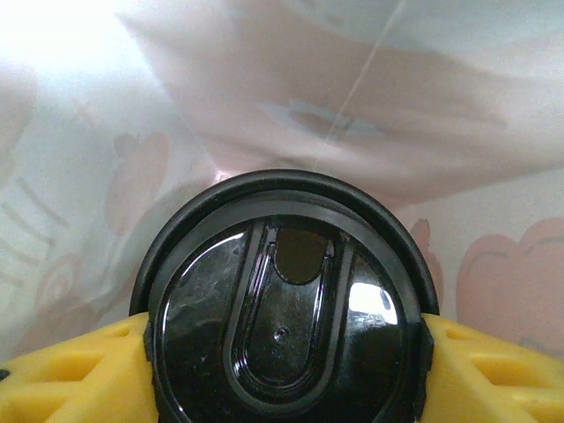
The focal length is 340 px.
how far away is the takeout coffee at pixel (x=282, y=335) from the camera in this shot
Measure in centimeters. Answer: 8.5 cm
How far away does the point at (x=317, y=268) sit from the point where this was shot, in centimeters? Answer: 8.8 cm
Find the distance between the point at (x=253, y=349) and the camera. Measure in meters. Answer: 0.084 m
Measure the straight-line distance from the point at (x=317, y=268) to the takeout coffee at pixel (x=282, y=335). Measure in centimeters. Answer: 1.9 cm
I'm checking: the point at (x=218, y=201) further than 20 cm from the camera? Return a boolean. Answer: false
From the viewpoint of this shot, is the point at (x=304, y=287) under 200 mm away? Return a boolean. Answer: true
